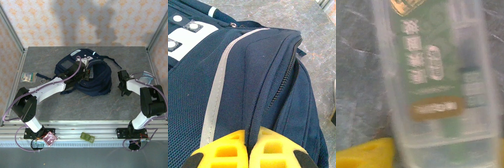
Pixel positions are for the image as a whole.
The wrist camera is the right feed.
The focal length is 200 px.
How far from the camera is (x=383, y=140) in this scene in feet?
0.294

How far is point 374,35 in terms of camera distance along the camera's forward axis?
0.098 metres

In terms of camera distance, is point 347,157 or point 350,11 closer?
point 347,157

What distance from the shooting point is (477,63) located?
0.299ft

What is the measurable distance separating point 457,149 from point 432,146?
1.2 centimetres

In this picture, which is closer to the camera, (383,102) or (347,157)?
(347,157)

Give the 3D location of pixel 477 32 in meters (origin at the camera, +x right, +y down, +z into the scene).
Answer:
(0.026, -0.024, 0.086)

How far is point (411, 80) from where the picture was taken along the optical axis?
9.4 centimetres

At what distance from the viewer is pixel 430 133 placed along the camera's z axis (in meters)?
0.094

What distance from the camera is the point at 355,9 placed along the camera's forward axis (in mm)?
99

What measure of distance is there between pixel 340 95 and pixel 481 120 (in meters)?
0.070

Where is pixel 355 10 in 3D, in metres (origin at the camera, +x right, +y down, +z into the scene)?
(-0.032, -0.037, 0.099)

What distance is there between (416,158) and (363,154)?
0.029m

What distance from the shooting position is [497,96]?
0.090 metres

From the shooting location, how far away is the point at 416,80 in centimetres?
9.3

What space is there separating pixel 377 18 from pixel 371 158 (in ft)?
0.207
